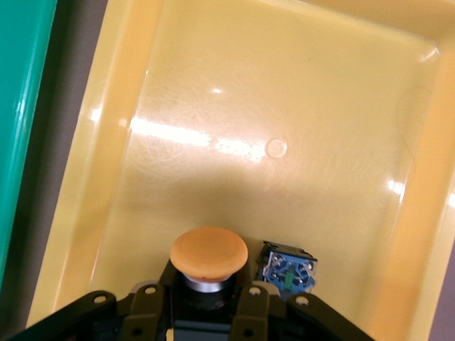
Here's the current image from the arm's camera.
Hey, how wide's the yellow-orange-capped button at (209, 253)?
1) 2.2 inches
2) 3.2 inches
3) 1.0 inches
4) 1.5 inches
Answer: 4
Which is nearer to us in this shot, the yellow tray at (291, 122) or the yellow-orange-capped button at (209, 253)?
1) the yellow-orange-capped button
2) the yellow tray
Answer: 1
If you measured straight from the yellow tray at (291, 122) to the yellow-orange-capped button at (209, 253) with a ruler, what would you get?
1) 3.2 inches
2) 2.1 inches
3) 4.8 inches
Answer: 3
